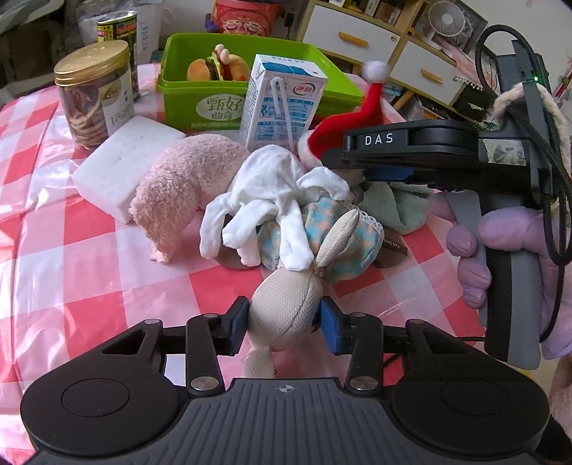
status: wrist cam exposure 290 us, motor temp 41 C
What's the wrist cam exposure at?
290 us
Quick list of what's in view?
A black gripper, a pile of soft toys and cloths, a jar with a gold lid, a green bin, a white and blue box, a gloved hand holding a black handheld device, a checked tablecloth, and drawers in the back.
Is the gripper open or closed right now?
It looks open, with its two black fingers apart on either side of a beige stuffed piece.
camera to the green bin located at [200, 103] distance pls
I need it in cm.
25.2 centimeters
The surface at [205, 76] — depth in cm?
25.3 centimeters
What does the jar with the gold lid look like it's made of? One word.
Glass
